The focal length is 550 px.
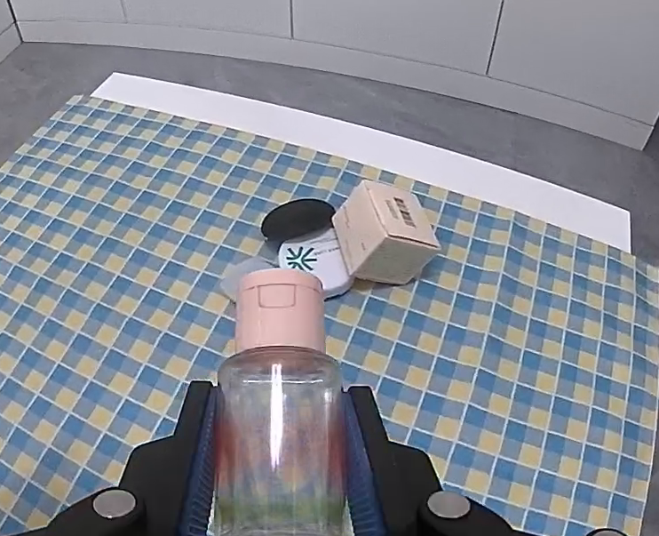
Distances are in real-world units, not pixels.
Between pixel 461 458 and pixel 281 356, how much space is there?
248 mm

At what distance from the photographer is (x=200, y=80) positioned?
1.27 meters

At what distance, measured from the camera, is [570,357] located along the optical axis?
14.17 inches

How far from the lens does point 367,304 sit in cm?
38.2

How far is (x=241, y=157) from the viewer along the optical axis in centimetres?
46.1

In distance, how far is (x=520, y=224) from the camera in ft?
1.40

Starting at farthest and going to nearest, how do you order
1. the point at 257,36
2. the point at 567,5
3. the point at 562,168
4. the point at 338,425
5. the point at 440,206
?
the point at 257,36 → the point at 562,168 → the point at 567,5 → the point at 440,206 → the point at 338,425

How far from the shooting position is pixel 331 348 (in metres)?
0.36

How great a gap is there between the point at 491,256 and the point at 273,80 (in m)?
1.01

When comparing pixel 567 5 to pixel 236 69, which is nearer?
pixel 567 5

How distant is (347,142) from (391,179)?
0.06 m

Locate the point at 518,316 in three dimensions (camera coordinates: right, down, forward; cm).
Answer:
(13.7, 3.5, 37.9)

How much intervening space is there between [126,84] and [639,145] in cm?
119.2

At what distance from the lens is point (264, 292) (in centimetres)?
11.9

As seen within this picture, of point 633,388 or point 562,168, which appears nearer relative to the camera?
point 633,388

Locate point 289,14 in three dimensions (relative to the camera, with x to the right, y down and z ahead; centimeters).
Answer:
(-8.3, -59.3, 118.4)

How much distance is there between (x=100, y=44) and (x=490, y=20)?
105.5 cm

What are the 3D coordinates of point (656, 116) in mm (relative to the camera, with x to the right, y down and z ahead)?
(790, -353, 1100)

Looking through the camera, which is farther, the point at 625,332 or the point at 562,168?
the point at 562,168

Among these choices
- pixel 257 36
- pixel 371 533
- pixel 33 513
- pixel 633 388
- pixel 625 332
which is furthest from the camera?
pixel 257 36

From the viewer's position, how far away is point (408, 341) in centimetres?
36.6

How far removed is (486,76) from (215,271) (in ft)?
3.33

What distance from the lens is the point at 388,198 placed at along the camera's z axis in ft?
1.20
